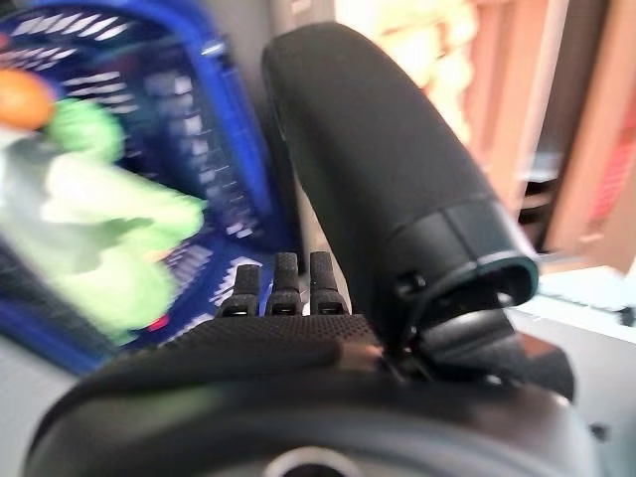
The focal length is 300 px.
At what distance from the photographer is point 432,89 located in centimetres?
44.4

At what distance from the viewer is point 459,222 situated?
5.5 cm

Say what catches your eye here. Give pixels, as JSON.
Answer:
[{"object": "basket", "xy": [188, 120]}]
